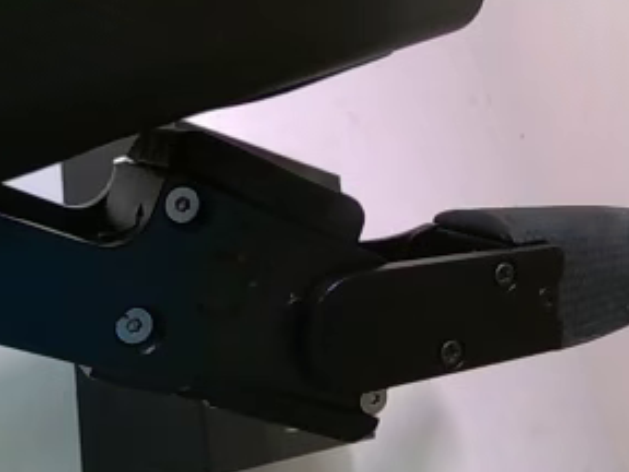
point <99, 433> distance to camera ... 199 millimetres
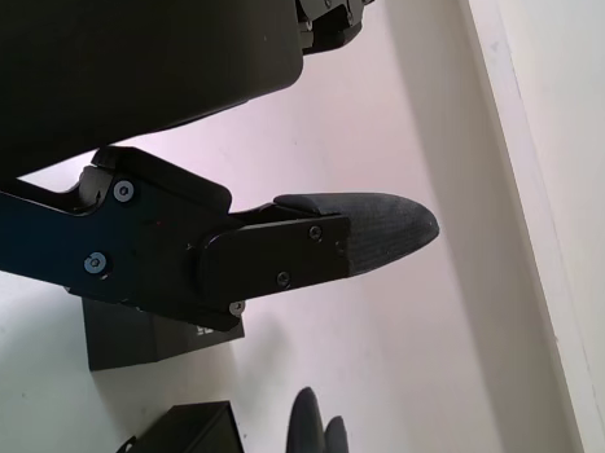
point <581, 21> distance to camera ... 462 millimetres
